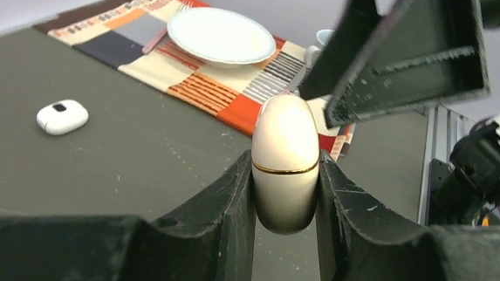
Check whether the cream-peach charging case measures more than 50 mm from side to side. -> No.
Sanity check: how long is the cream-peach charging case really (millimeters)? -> 50
